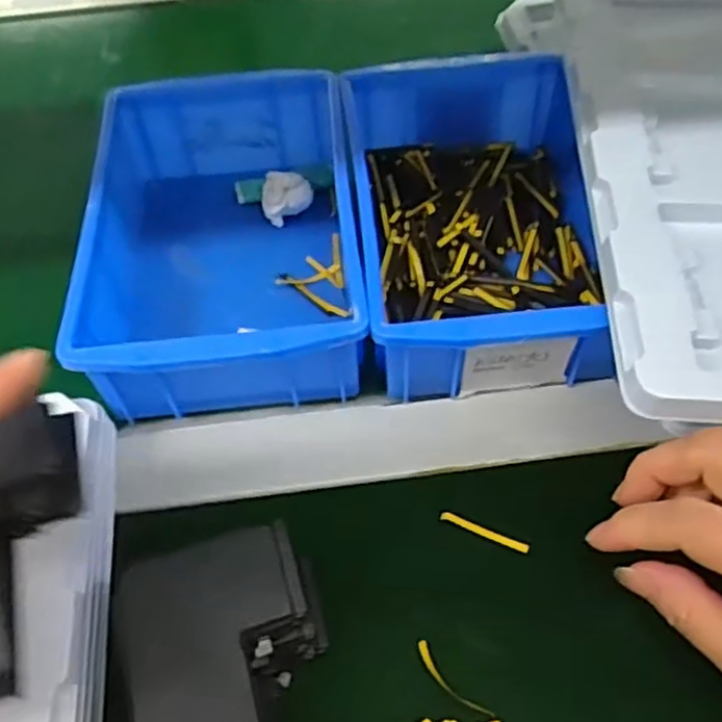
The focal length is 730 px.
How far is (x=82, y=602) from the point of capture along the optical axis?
285 millimetres

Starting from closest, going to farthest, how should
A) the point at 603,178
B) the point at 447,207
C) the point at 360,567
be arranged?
the point at 360,567 → the point at 603,178 → the point at 447,207

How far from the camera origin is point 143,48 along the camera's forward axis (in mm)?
579

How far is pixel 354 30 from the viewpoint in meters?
0.578

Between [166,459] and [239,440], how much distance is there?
0.118ft

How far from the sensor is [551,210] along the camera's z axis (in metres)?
0.431

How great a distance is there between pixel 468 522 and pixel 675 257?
146mm

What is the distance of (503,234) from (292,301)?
0.127 meters

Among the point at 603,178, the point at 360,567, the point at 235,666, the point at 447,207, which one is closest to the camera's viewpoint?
the point at 235,666

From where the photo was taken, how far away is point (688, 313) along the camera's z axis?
0.293 m

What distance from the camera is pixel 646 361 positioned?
0.277 m

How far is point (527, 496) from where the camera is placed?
32.7cm

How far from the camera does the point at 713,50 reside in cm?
42.6

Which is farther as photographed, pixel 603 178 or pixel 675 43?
pixel 675 43

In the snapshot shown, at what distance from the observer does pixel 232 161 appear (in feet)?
1.521

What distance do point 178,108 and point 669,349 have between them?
0.314 m

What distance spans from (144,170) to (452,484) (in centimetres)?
29.1

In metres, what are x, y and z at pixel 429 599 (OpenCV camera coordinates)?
(0.028, 0.099, 0.301)

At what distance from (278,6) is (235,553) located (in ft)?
1.525

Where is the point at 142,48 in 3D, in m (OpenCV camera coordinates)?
(-0.174, -0.248, 0.579)

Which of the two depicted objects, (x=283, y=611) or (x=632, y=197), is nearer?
(x=283, y=611)

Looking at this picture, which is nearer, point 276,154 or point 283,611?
point 283,611

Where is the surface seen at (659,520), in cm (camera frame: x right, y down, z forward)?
(10.6, 5.7, 25.9)
